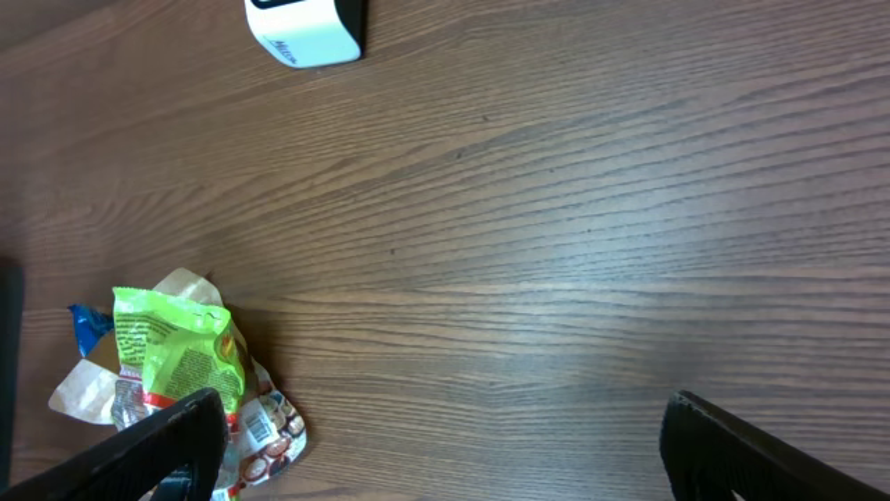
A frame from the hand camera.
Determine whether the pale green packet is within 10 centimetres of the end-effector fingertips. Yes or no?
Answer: no
